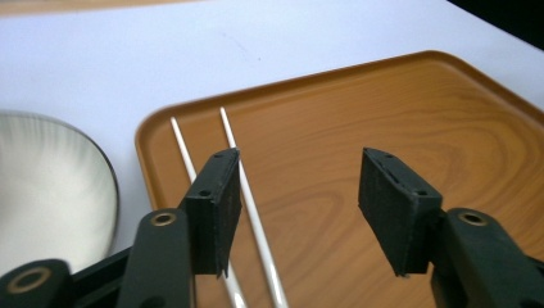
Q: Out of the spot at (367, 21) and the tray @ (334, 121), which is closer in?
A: the tray @ (334, 121)
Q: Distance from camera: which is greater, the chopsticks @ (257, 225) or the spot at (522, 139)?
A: the spot at (522, 139)
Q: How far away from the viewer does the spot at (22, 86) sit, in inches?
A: 9.4 in
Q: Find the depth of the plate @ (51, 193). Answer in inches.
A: 6.7 in
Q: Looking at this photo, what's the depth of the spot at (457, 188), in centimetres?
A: 22.1 cm
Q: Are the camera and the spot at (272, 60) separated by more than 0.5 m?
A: no
